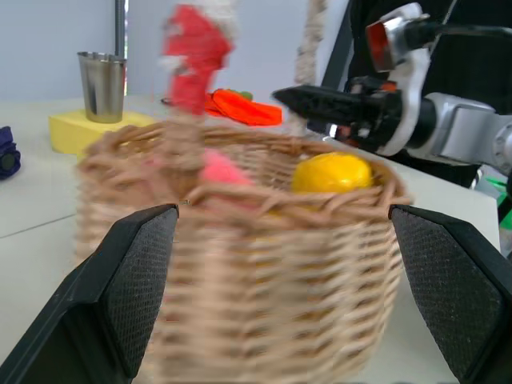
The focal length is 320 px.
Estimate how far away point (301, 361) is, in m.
0.149
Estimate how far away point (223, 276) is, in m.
0.128
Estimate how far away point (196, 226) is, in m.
0.120
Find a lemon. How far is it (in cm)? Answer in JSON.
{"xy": [333, 172], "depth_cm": 20.6}
